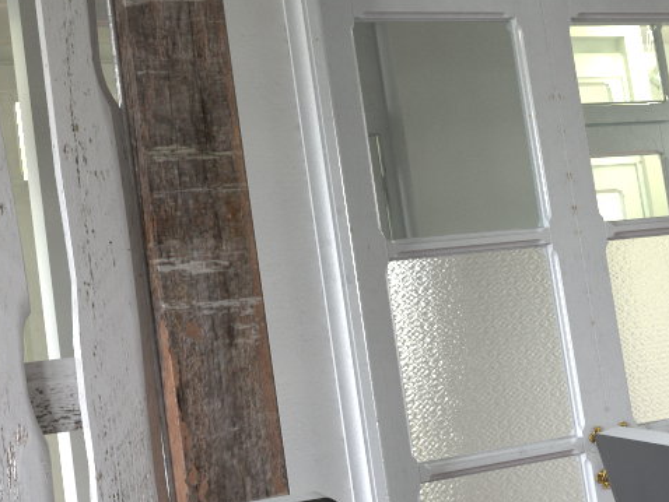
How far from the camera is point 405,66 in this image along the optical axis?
7.83ft

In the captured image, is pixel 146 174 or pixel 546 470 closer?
pixel 146 174

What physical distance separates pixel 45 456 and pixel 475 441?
2.66 feet

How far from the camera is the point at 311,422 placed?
212 cm

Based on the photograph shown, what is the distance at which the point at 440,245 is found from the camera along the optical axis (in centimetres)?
234

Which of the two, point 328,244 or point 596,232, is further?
point 596,232

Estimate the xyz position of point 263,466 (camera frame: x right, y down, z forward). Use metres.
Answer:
(-0.12, 0.36, 2.07)

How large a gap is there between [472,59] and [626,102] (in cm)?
38

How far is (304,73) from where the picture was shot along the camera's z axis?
2207mm

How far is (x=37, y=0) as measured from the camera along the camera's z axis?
6.82 feet

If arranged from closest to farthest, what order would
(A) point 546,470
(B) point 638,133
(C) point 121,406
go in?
(C) point 121,406 → (A) point 546,470 → (B) point 638,133

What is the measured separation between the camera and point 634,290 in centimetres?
254

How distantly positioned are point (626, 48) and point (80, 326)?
1.32 metres

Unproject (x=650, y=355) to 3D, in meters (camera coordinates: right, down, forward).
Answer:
(0.64, 0.21, 2.53)

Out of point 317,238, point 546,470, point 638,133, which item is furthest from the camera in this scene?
point 638,133

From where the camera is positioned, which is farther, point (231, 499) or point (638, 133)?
point (638, 133)

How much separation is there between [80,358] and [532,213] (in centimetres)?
96

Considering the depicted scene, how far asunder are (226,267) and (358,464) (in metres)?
0.41

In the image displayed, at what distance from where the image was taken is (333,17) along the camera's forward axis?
2.31 metres

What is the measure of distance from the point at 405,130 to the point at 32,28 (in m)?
1.58

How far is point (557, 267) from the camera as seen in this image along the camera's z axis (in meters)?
2.45

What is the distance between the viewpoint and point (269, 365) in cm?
210

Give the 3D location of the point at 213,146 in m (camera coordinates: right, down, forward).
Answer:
(-0.21, -0.18, 2.12)
